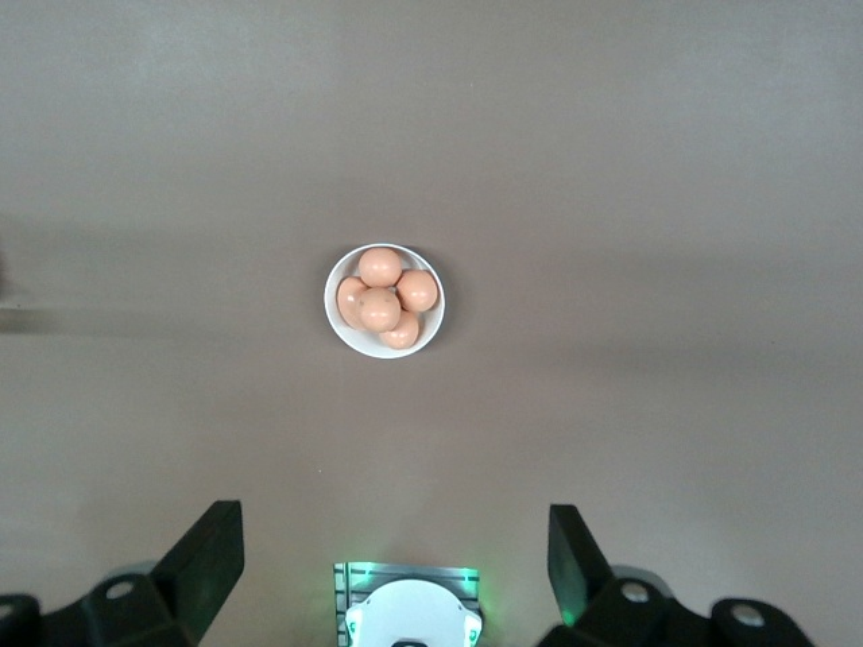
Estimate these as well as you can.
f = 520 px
- forward reach from the jaw tips to the orange-brown egg at column 379, row 262: 0.348 m
- measured depth of the round white bowl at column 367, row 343: 0.546 m
- the orange-brown egg at column 379, row 262 sideways distance from gripper: left by 0.039 m
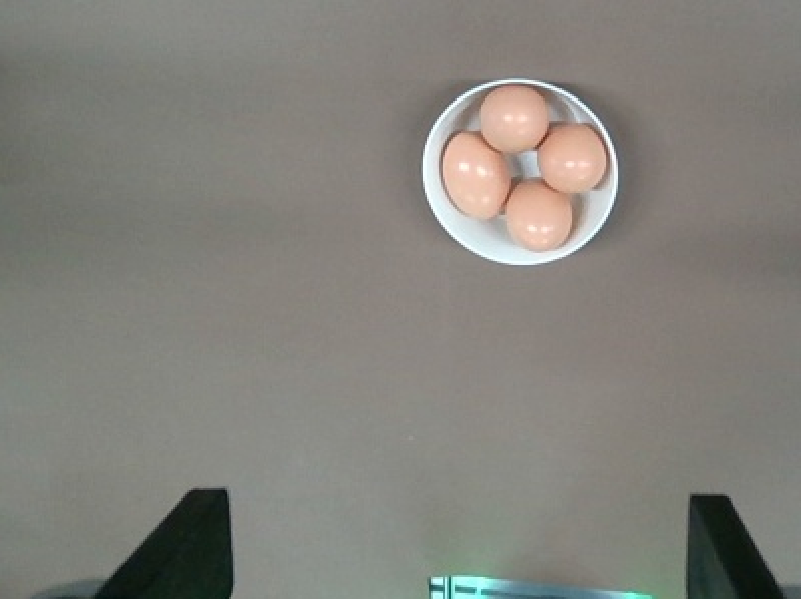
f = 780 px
- forward reach from the jaw tips to the orange-brown egg at column 475, row 169: 0.326 m
